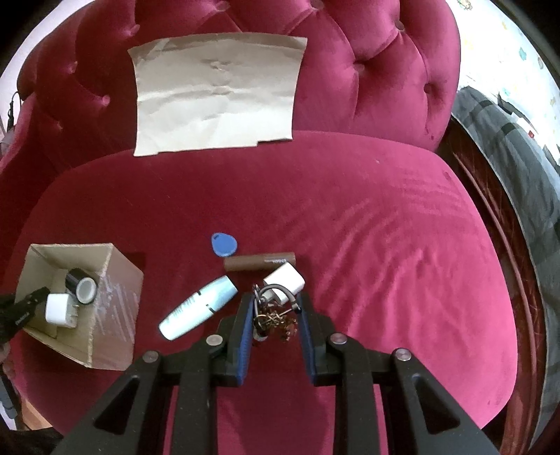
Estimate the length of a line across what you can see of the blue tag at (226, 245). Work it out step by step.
Physical size ≈ 2.9 cm
Edge pixels: (212, 245), (237, 245)
Size in pixels = 237 − 212 = 25 px
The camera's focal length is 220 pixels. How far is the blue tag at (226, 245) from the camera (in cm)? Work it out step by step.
Depth = focal length × physical size / size in pixels = 220 × 2.9 / 25 = 25.5 cm
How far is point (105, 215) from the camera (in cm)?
26.4
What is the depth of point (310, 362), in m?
0.070
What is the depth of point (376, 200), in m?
0.285
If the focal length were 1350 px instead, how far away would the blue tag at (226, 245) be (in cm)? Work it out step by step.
Depth = focal length × physical size / size in pixels = 1350 × 2.9 / 25 = 156.6 cm
